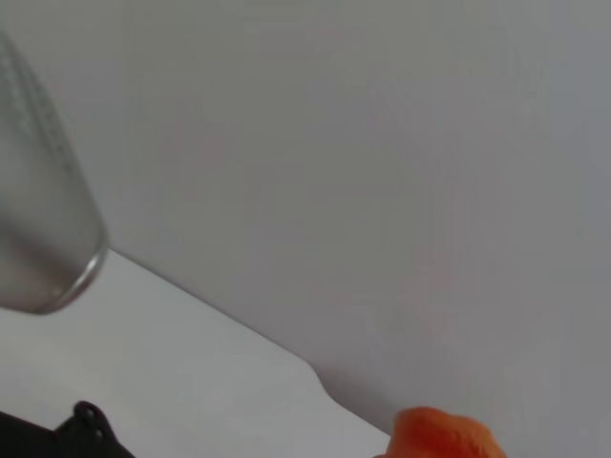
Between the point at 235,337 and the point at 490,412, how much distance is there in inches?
9.81

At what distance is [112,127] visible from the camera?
60.2 cm

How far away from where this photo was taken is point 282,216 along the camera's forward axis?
51.2 centimetres

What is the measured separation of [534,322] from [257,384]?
250mm

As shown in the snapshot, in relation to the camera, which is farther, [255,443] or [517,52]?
[255,443]

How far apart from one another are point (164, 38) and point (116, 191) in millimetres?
196

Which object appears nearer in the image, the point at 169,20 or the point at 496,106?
the point at 496,106

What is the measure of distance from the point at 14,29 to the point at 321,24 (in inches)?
15.82

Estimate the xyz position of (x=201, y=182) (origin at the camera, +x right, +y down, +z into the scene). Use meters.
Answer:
(-0.106, -0.046, 0.555)

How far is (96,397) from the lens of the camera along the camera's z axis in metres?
0.486

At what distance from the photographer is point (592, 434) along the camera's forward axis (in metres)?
0.406

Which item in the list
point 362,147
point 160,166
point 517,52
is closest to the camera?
point 517,52

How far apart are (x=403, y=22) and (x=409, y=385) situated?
11.56 inches

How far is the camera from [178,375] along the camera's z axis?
52.1cm

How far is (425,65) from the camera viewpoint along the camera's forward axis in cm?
38.5

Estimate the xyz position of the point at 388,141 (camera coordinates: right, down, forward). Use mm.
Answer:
(56, -65, 422)

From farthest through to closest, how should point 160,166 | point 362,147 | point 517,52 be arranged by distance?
point 160,166
point 362,147
point 517,52

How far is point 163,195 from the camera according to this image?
59.5cm

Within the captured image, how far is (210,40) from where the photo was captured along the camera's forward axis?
1.584 feet

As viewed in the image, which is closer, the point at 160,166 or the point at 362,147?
the point at 362,147

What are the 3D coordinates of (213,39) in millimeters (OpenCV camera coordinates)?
(-81, -158, 480)

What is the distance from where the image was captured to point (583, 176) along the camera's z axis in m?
0.350

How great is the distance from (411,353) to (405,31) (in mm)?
255
